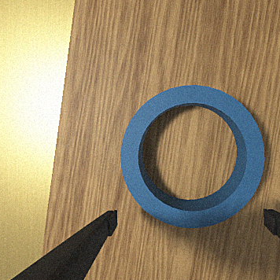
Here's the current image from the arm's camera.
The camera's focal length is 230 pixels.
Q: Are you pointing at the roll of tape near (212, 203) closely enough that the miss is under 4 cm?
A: Yes.
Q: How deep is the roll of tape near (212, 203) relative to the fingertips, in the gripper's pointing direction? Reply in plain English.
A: Only counting the approach direction, the roll of tape near (212, 203) is forward of the fingertip plane by 0.7 in.
